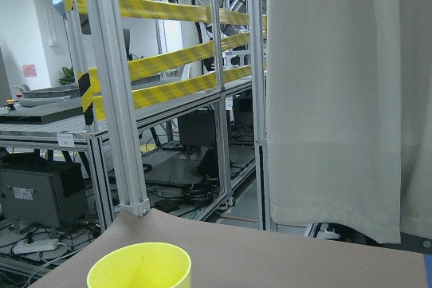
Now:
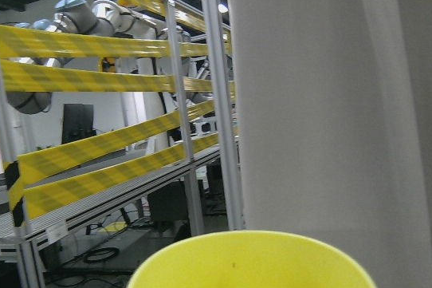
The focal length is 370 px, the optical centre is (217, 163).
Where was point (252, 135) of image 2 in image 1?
[279, 64]
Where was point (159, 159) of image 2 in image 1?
[194, 85]
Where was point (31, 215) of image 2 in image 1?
[98, 117]
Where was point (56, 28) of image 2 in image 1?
out of view
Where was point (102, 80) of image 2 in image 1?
[150, 7]
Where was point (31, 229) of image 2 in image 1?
[98, 128]
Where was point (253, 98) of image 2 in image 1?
[282, 35]
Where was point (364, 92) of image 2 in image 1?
[369, 37]
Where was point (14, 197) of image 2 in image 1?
[86, 102]
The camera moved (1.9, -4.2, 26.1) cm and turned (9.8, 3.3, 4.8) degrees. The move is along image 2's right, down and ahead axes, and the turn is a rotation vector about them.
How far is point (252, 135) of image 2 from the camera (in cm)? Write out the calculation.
Match in image 1: (279, 64)
Lens distortion: small
With the camera's turn undone = (279, 64) rotated by (-9.8, -3.3, -4.8) degrees = (250, 126)
Shift in y = 126 − 135 = -9 px, too small to triangulate
Depth ≈ 75.5 cm
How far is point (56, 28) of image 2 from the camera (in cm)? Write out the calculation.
Match in image 1: out of view, so can't triangulate
Depth ≈ 147.8 cm
